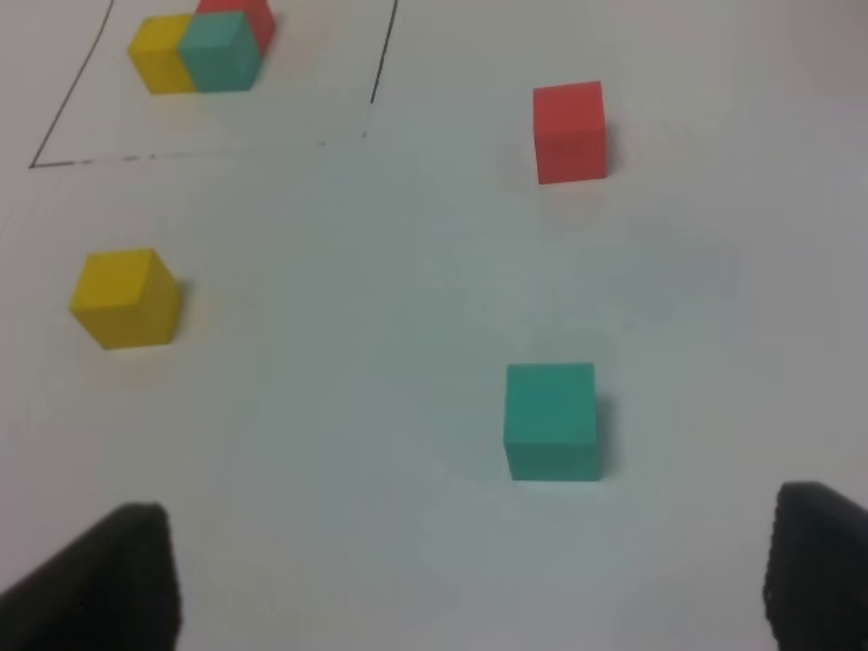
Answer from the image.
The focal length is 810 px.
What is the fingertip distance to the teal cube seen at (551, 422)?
Something like 24.8 cm.
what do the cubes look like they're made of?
they look like plastic or painted wood, but it's hard to tell which.
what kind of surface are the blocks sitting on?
a smooth, pale surface
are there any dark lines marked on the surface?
yes, near the top left
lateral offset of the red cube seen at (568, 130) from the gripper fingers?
I'd say 7.5 cm right.
